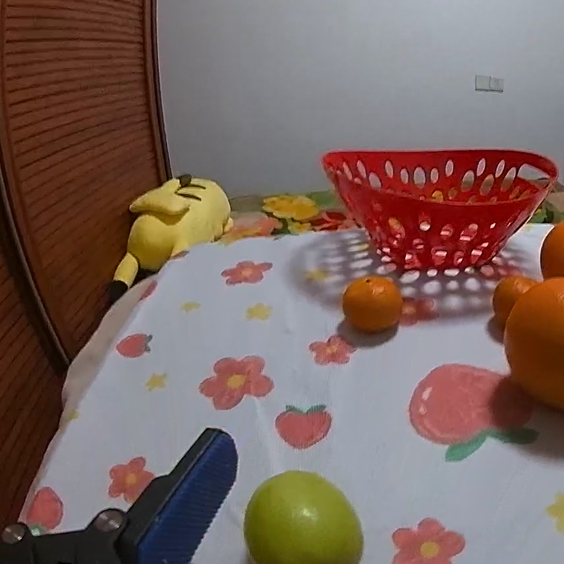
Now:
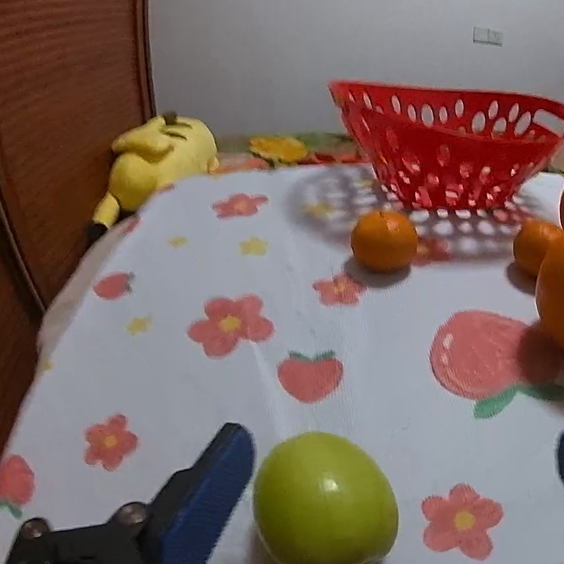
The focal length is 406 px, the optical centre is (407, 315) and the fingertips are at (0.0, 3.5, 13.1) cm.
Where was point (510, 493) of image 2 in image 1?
[473, 526]
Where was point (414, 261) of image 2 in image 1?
[402, 320]
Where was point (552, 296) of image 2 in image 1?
[517, 349]
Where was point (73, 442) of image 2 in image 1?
[99, 478]
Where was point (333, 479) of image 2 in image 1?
[304, 505]
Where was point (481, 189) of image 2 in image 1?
[466, 248]
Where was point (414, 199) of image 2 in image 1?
[405, 261]
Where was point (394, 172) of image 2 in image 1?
[385, 237]
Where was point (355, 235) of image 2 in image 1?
[345, 300]
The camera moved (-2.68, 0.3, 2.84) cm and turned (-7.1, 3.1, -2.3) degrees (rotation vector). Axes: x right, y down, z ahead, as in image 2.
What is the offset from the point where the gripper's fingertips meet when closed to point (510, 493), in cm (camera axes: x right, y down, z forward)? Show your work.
Same point in image 1: (473, 526)
Lens distortion: large, but it has little effect on this depth
Without the rotation = (473, 526) rotated by (7.1, -3.1, 2.3) degrees = (441, 466)
Parallax in x = 441 − 510 = -69 px
Pixels from centre = 441 − 407 = 34 px
Depth = (focal length × move right − pixels from centre × move ahead) / parallax = (406 × (-2.68) − 34 × 2.84) / (-69) = (-1088.08 − 96.56) / (-69) = -1184.64 / (-69) = 17.2 cm
Right of the camera ≈ 4.8 cm
Down from the camera ≈ 8.3 cm
Offset = (right, down, depth) − fingertips = (4.8, 8.3, 17.2) − (0.0, 3.5, 13.1) = (4.8, 4.8, 4.1) cm
Between the fingers? no
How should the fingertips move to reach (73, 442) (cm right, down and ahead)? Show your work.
Same point in image 1: (99, 478)
Lens distortion: too large to triangulate
Depth by eye ≈ 15.0 cm
Right of the camera ≈ -17.5 cm
Down from the camera ≈ 6.7 cm
Offset = (right, down, depth) − fingertips = (-17.5, 6.7, 15.0) − (0.0, 3.5, 13.1) = (-17.5, 3.2, 1.9) cm
Between the fingers? no
